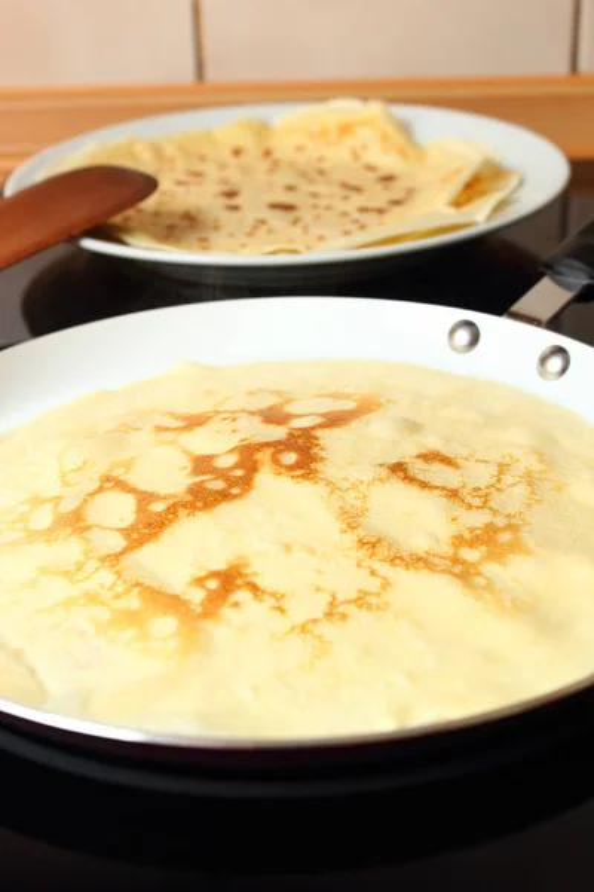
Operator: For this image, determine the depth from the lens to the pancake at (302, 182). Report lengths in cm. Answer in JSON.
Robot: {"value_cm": 87.2}
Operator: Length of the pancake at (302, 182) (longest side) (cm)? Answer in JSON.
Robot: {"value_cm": 21.0}
